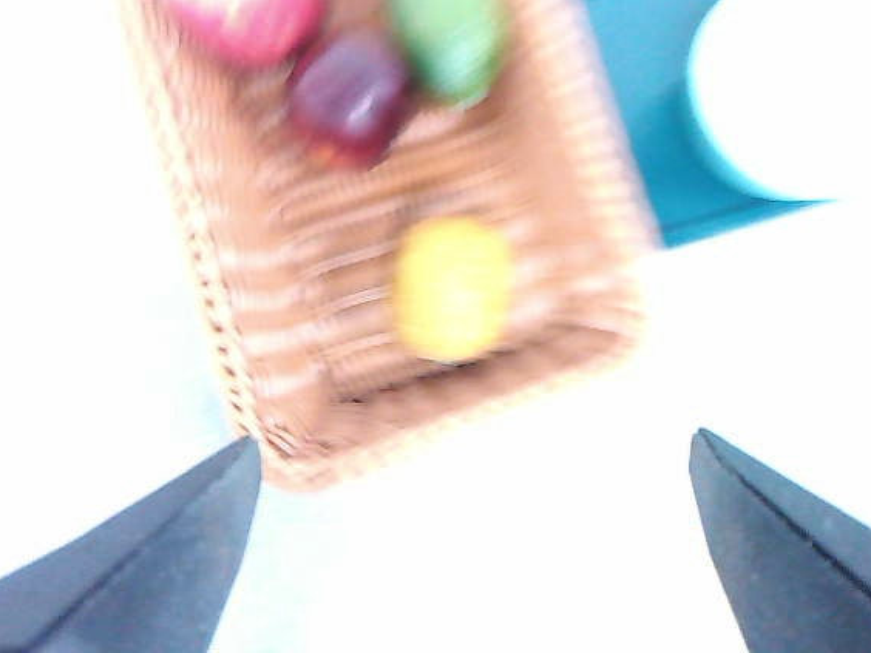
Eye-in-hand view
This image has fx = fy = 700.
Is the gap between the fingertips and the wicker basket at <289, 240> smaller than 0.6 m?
Yes

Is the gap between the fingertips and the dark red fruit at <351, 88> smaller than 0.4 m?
Yes

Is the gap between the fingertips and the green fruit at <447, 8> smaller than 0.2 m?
No

